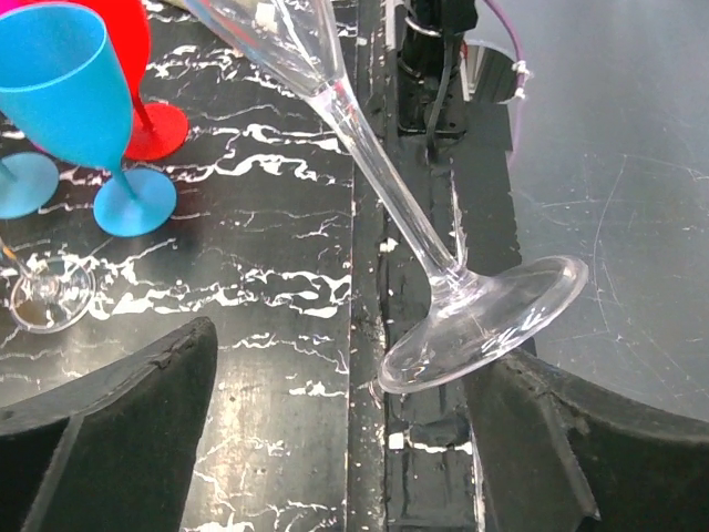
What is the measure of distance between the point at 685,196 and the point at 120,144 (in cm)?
50.5

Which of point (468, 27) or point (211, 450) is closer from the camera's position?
point (211, 450)

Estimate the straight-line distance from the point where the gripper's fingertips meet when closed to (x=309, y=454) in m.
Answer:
0.226

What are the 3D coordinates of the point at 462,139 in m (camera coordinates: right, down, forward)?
(0.108, -0.127, 0.484)

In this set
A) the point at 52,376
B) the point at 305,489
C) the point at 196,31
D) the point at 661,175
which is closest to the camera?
the point at 305,489

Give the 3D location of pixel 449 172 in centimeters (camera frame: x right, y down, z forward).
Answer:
(9.1, -9.0, 46.5)

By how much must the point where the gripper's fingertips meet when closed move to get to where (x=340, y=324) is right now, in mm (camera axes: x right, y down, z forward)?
(-6, 28, 240)

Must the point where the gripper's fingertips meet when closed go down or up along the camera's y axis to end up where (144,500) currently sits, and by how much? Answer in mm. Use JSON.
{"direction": "down", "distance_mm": 27}

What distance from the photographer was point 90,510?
0.241 ft

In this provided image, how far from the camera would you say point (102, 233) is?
0.419 m

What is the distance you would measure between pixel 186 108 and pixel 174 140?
0.045 meters

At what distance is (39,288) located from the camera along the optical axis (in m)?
0.392

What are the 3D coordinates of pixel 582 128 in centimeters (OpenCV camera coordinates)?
(23.6, -14.3, 50.0)

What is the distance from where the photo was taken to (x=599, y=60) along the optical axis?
54.8 cm

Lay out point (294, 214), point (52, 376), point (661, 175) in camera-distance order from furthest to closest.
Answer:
point (661, 175), point (294, 214), point (52, 376)

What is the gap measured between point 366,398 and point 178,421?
0.266 metres

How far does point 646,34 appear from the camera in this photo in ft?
1.882

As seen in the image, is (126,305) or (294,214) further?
(294,214)

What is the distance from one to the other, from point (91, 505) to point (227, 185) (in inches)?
15.69

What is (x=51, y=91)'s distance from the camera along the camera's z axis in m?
0.279

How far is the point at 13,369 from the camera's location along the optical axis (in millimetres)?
360

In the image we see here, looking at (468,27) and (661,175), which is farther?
(661,175)

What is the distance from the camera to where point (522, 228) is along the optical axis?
43.9cm

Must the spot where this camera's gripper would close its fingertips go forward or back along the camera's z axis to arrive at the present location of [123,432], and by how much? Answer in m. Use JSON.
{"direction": "back", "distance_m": 0.065}

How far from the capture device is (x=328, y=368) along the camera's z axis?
37.1 centimetres

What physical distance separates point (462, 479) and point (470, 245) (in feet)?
0.631

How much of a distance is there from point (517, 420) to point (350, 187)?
373 mm
